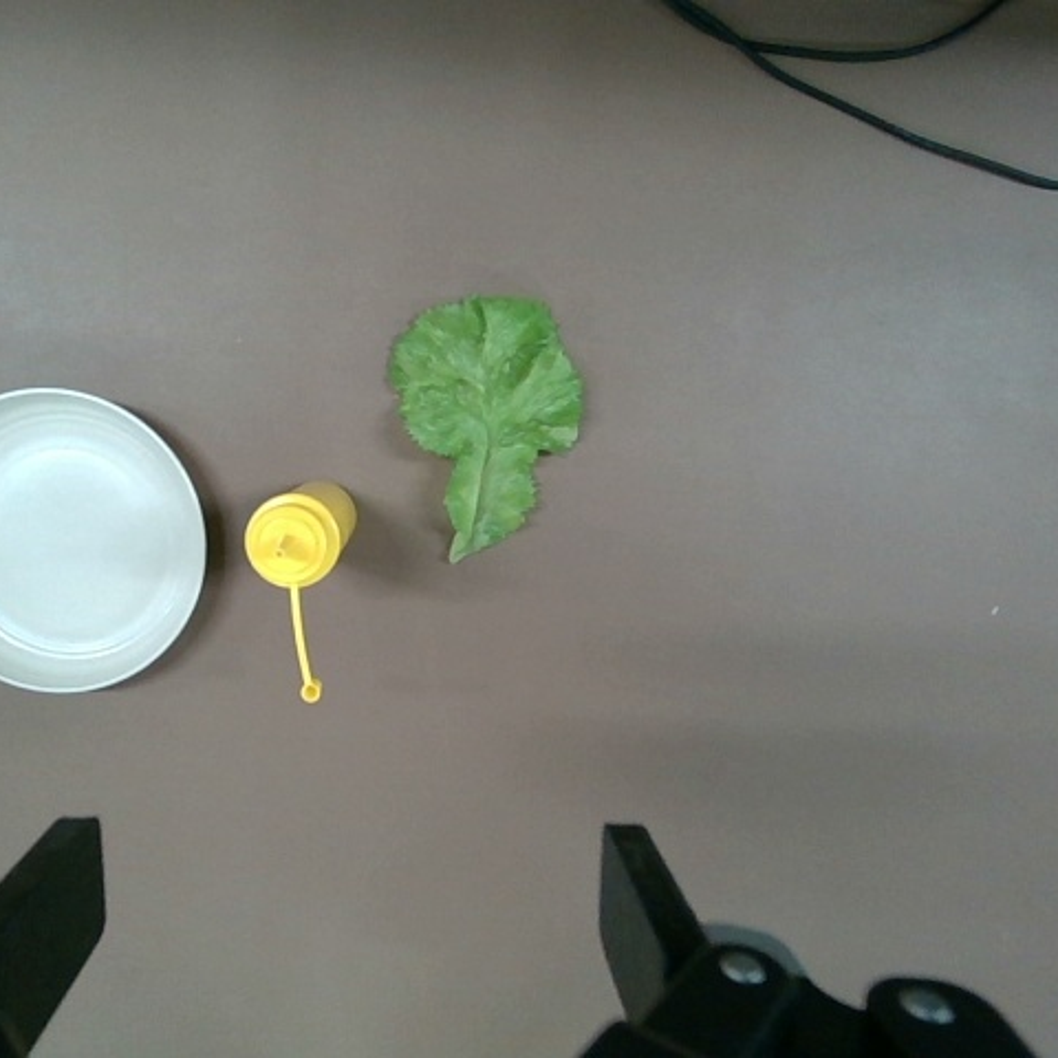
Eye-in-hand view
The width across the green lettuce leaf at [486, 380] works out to 11 cm.
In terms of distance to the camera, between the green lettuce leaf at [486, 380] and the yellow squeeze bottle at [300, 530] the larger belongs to the green lettuce leaf.
